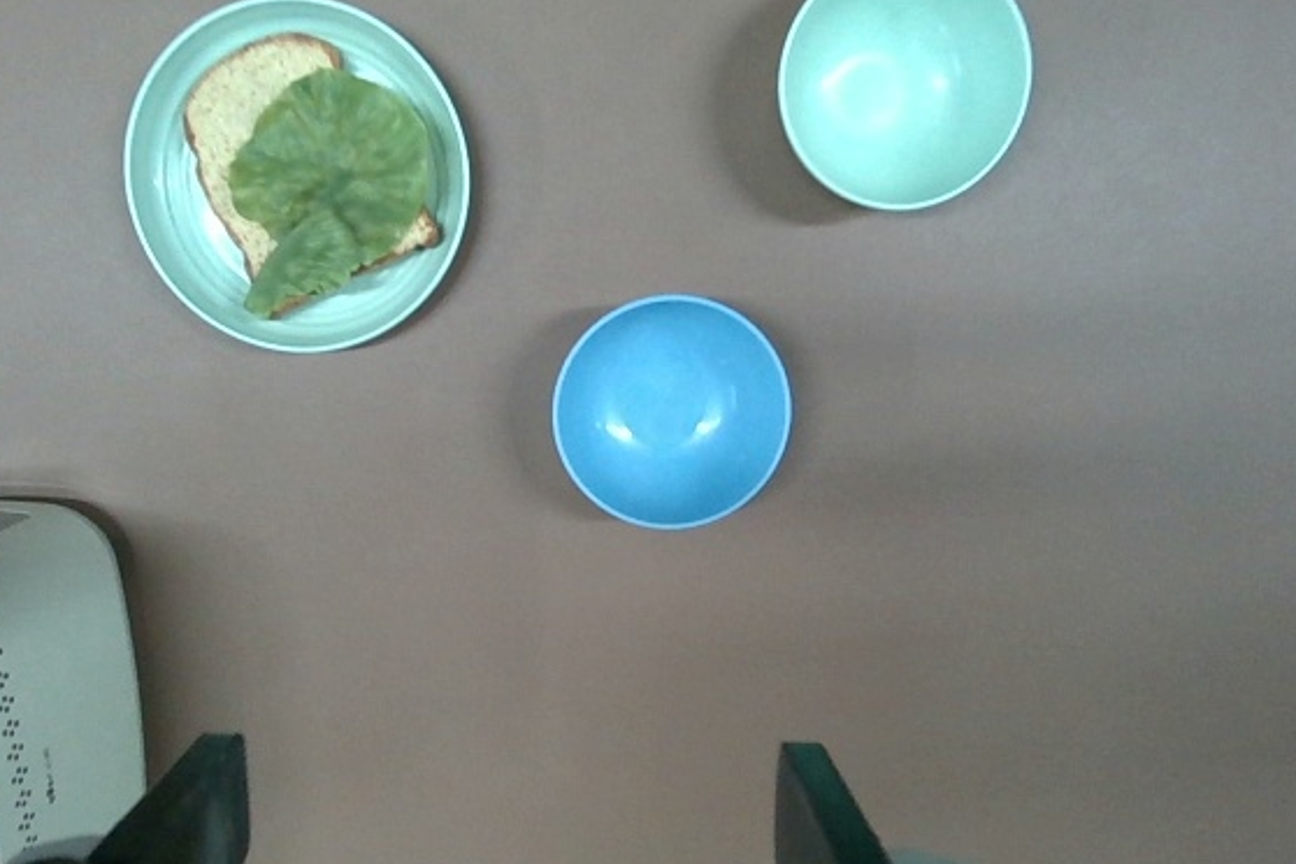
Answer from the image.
The depth at the plate at 168,233 is 53 cm.
The distance separating the green bowl at 906,75 and the plate at 168,233 is roughly 44 cm.
The width across the blue bowl at 672,412 works out to 14 cm.
The blue bowl at 672,412 lies at roughly 55 cm from the camera.
